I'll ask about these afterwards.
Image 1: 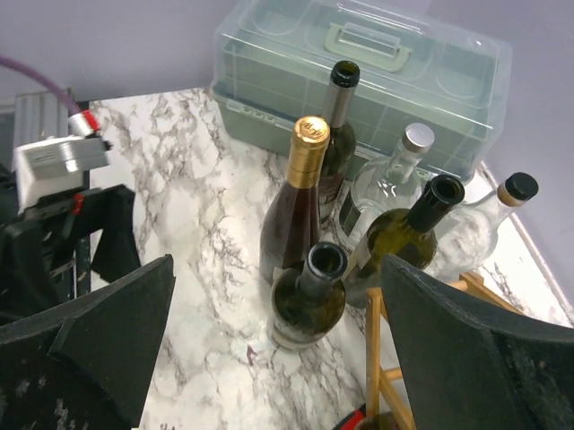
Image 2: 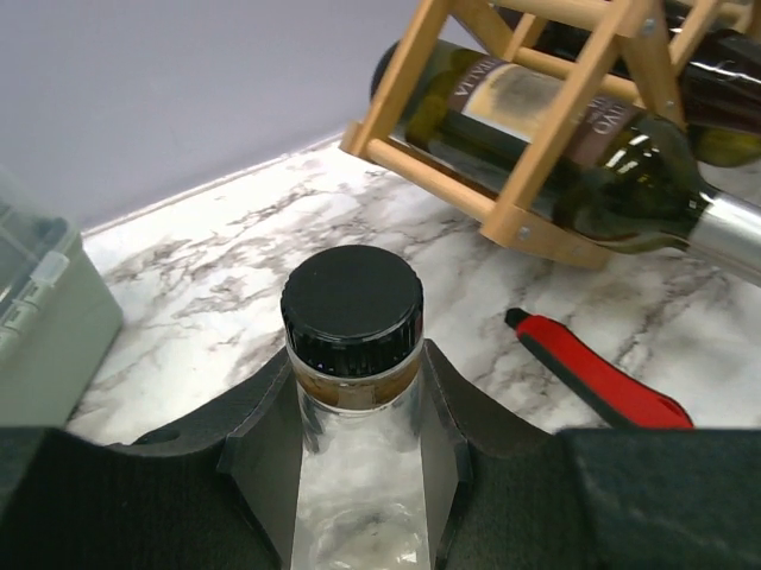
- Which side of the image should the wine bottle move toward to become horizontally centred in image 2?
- left
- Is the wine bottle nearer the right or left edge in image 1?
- right
